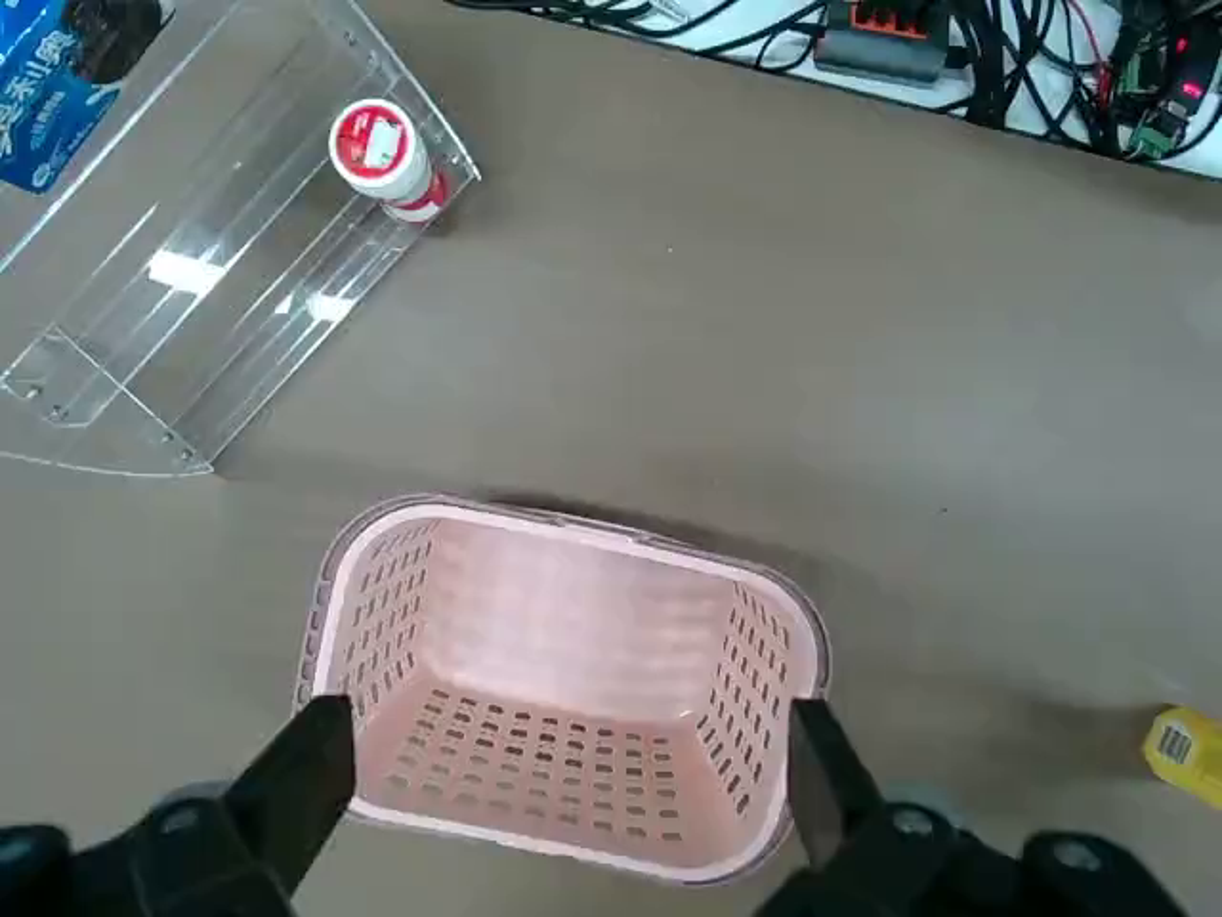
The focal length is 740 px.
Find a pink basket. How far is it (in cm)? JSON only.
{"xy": [569, 686], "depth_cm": 60.1}
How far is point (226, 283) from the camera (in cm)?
56.9
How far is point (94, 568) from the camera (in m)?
0.592
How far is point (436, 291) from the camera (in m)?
0.577
